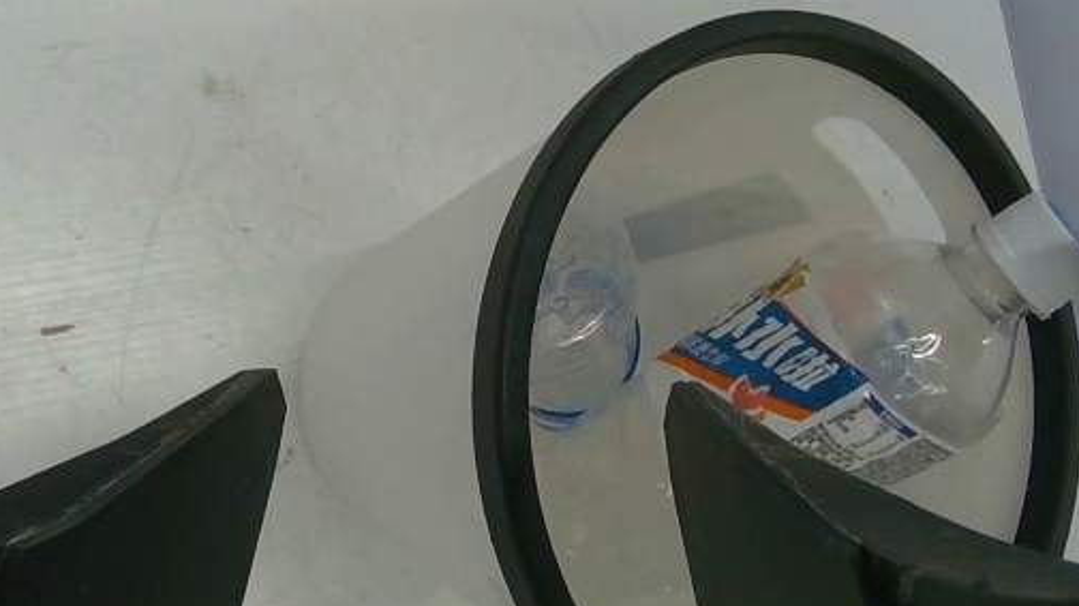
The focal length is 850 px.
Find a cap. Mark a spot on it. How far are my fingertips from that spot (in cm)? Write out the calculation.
Where the fingertips would meet: at (470, 395), depth ≈ 14.9 cm
Cap: at (1028, 240), depth ≈ 22.5 cm
Ahead = object depth − fingertip depth = 22.5 − 14.9 = 7.6 cm
Right of the fingertips ≈ 14.8 cm
Down from the fingertips ≈ -3.3 cm
Distance = √(ahead² + right² + down²) = √(7.6² + 14.8² + (-3.3)²) = 17.0 cm
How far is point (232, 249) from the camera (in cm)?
38.5
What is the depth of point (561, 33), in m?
0.478
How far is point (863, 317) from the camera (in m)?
0.241
